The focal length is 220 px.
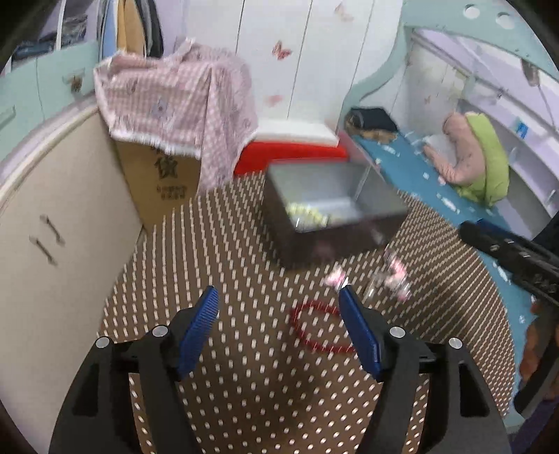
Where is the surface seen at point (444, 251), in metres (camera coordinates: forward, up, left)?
(0.270, -0.027, -0.261)

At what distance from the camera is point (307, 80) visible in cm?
117.2

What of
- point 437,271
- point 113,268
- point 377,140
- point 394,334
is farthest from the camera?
point 377,140

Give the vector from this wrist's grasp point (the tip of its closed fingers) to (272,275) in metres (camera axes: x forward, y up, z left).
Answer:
(0.086, -0.007, 0.008)

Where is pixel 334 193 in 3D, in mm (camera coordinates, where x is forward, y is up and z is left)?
(288, 56, -74)

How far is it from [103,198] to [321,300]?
85.7 cm

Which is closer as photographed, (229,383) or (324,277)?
(229,383)

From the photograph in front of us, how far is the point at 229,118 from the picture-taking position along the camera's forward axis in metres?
0.745

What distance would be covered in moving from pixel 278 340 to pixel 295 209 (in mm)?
163

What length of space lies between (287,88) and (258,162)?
57.7cm

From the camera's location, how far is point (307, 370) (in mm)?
157

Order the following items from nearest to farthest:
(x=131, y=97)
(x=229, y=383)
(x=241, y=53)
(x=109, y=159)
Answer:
(x=229, y=383)
(x=131, y=97)
(x=109, y=159)
(x=241, y=53)

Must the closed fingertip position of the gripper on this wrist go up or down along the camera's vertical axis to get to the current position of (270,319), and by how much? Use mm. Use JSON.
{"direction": "down", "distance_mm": 42}

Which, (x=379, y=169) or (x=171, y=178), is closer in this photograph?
(x=171, y=178)

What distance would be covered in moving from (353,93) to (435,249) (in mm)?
1431

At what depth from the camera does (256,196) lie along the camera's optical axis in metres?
0.293

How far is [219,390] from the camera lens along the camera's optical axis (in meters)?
0.136

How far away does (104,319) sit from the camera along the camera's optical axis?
15.0cm

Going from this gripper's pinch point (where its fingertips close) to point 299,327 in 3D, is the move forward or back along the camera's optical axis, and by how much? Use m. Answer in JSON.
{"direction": "forward", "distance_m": 0.052}

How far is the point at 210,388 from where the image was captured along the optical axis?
5.35 inches

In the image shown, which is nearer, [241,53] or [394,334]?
[394,334]

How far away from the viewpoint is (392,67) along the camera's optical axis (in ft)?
3.435

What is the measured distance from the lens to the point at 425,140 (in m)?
1.216

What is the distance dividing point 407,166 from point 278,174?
120.1cm

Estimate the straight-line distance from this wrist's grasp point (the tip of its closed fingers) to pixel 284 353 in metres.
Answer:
0.076

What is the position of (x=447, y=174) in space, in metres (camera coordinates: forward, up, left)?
(1.075, 0.397, -1.107)

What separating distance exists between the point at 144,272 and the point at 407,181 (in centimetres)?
116.3
